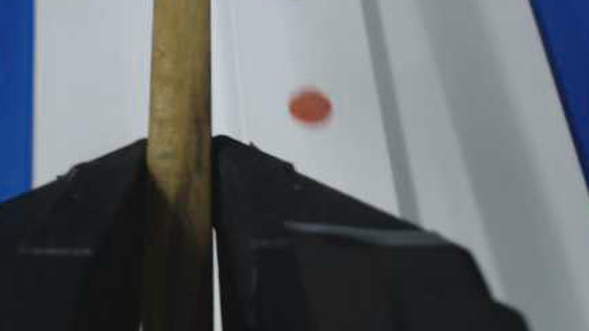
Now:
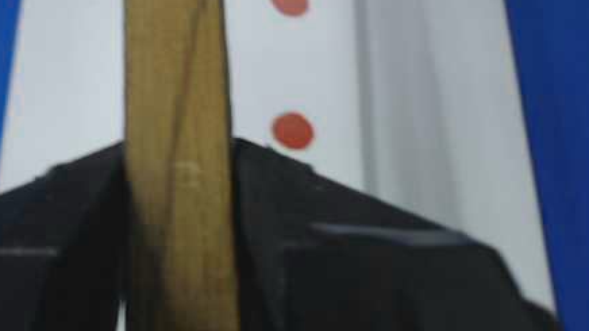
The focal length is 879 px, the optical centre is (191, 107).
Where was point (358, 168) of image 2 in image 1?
[382, 136]
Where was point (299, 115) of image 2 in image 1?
[314, 88]
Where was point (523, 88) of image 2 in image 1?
[543, 30]
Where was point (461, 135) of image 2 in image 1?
[483, 87]
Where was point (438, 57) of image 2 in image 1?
[450, 12]
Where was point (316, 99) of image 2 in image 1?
[329, 72]
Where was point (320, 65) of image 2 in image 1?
[329, 38]
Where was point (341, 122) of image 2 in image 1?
[356, 91]
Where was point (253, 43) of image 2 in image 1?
[259, 27]
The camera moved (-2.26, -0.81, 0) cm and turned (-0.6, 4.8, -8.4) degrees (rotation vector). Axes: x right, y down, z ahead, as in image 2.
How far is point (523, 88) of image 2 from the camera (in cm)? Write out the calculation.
Same point in image 1: (543, 30)
Lens distortion: small
With the camera's turn undone = (543, 30) rotated by (0.6, -4.8, 8.4) degrees = (468, 69)
Parallax in x = 468 - 523 = -55 px
Pixels from centre = 468 - 191 = 277 px
Depth = (focal length · move right - pixels from centre · move ahead) / parallax = (879 · (-2.26) - 277 · 0) / (-55) = (-1986.54 - 0) / (-55) = -1986.54 / (-55) = 36.1 cm
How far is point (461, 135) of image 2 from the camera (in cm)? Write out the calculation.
Same point in image 1: (483, 87)
Lens distortion: small
With the camera's turn undone = (483, 87) rotated by (0.6, -4.8, 8.4) degrees = (404, 115)
Parallax in x = 404 - 461 = -57 px
Pixels from centre = 404 - 191 = 213 px
Depth = (focal length · move right - pixels from centre · move ahead) / parallax = (879 · (-2.26) - 213 · 0) / (-57) = (-1986.54 - 0) / (-57) = -1986.54 / (-57) = 34.9 cm
